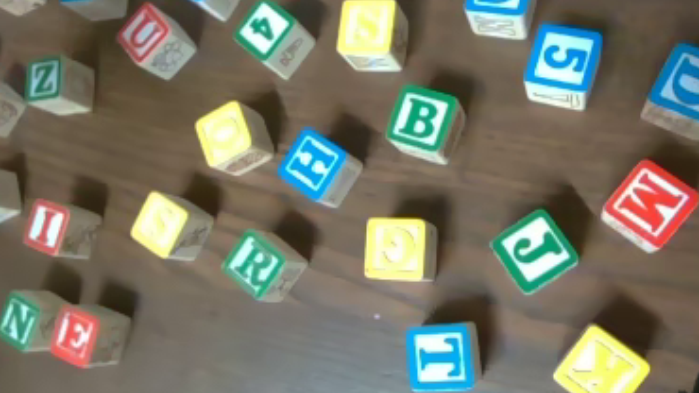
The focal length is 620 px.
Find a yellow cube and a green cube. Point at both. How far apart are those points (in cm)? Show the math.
Yellow cube: pixel (601, 371), depth: about 26.7 cm
Green cube: pixel (426, 127), depth: about 30.7 cm
Offset across the image: about 13.3 cm
Depth offset = 30.7 - 26.7 = 4.0 cm
Straight-line distance = sqrt(offset across the image^2 + depth offset^2) = sqrt(13.3^2 + 4.0^2) = 13.9 cm
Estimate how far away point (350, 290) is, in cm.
34.1
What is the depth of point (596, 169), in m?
0.306
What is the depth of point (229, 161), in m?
0.347
